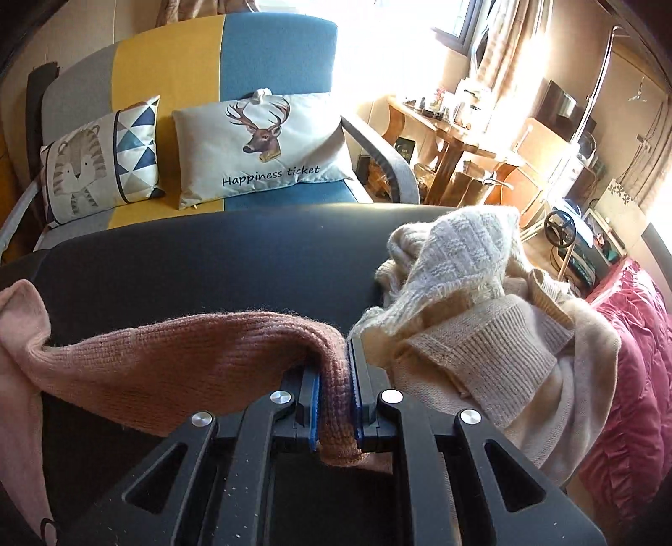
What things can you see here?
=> I can see pink and beige knitted clothes, a black surface, a striped seat with two cushions, a wooden table, curtains, a window, a shiny pinkish-red quilted item and black gripper jaws.
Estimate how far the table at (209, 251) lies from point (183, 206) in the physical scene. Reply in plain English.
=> The actual distance between point (183, 206) and the table at (209, 251) is close to 0.43 m.
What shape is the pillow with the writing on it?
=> It is roughly rectangular, wider than it is tall.
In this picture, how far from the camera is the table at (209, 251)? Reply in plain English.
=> The photo places the table at (209, 251) at a depth of 0.29 m.
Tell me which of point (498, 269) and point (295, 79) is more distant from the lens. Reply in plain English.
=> Out of point (498, 269) and point (295, 79), the one further from the camera is point (295, 79).
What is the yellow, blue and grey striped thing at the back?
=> A padded seat with armrests
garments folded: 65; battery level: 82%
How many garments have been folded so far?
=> So far, 65 garments have been folded.
